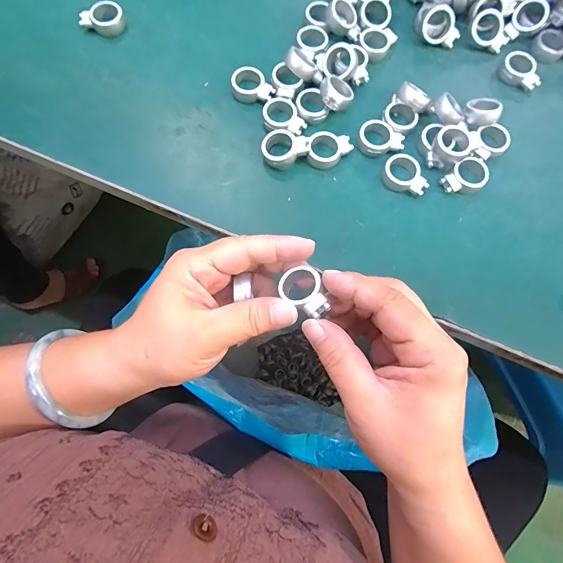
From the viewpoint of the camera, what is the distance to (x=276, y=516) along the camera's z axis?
20.7 cm

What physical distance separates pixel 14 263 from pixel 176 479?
0.917 metres

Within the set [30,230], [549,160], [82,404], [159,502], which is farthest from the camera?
[30,230]

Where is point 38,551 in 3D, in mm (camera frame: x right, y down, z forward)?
(-99, 110, 147)

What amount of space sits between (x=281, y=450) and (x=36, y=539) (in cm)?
18.8

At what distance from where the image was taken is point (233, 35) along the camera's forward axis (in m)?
0.299

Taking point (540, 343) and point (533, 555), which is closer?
point (540, 343)

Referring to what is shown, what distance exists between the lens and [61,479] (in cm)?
17.8

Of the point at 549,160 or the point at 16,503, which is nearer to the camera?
the point at 16,503

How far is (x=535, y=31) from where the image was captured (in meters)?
0.297

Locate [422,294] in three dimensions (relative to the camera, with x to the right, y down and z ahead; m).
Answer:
(0.095, 0.009, 0.244)

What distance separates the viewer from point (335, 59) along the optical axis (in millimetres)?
286

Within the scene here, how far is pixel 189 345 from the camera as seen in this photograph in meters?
0.193

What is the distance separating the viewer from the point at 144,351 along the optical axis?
0.199 m

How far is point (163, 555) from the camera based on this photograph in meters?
0.164

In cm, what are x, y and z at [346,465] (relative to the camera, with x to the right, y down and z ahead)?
(5.3, 15.1, 29.7)

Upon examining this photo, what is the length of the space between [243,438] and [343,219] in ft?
0.649

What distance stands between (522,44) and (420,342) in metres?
0.296

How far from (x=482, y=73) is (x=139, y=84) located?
27.6 cm

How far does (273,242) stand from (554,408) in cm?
48.3

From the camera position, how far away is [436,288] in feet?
0.806

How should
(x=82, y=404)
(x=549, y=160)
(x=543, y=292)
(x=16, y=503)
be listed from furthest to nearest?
(x=549, y=160), (x=543, y=292), (x=82, y=404), (x=16, y=503)
